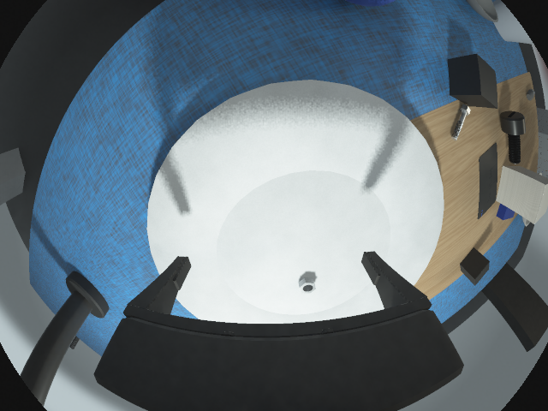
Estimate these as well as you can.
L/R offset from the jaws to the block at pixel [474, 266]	Right: 10.6 in
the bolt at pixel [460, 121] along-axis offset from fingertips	1.2 in
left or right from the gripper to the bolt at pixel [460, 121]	Right
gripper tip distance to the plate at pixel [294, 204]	1.6 in
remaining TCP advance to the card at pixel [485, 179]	1.4 in
